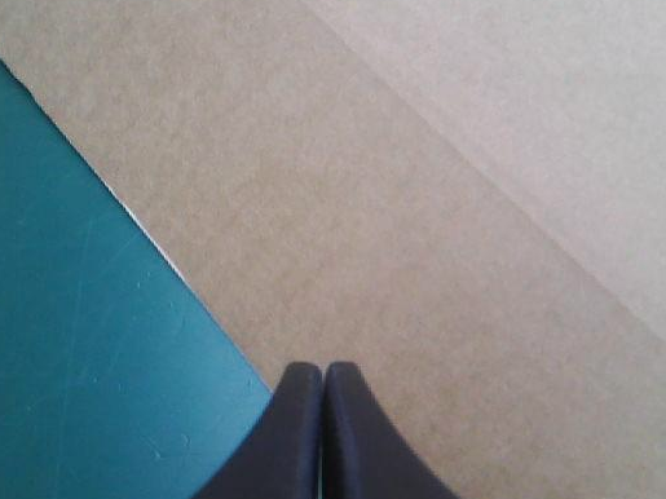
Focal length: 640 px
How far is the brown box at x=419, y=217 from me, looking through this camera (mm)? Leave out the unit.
221
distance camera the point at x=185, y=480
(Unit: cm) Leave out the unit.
20.1
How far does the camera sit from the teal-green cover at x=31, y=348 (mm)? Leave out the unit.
215
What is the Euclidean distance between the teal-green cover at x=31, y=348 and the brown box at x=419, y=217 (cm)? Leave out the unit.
13.9
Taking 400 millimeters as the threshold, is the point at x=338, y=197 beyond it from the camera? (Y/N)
N
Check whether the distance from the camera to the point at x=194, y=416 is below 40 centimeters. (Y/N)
Y
